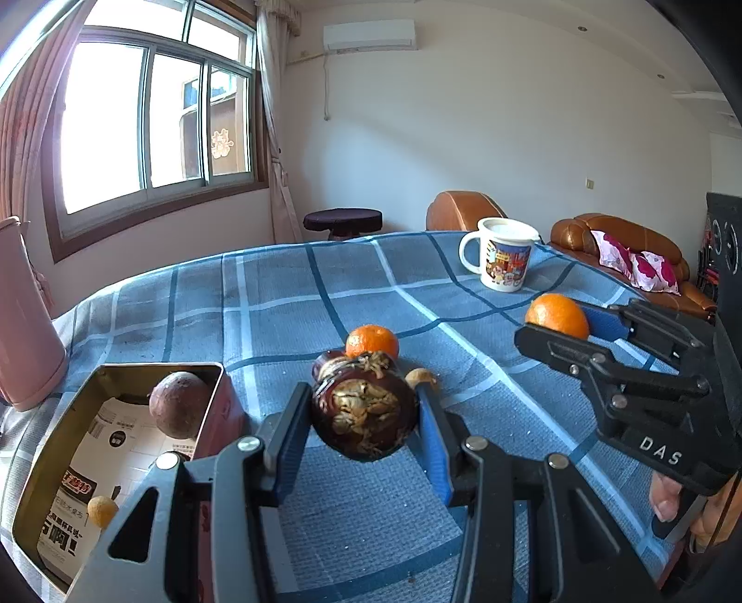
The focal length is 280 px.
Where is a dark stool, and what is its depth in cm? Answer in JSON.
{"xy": [346, 222], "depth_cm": 193.4}
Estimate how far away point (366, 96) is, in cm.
185.9
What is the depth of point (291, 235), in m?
2.299
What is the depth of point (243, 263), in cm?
36.7
